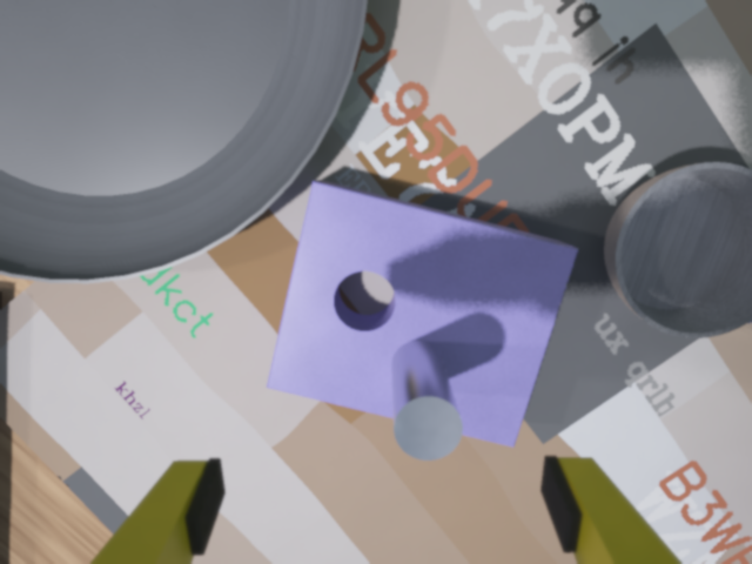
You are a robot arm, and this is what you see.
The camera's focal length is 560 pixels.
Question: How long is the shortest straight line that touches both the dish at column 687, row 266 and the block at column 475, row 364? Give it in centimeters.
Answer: 1.1

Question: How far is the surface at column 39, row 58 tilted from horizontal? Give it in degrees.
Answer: 0

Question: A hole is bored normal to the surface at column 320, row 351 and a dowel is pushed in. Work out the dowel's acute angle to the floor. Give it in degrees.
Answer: 90

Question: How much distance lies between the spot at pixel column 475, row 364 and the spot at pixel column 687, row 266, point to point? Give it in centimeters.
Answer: 8.7

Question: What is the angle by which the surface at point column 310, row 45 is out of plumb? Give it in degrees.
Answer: 61

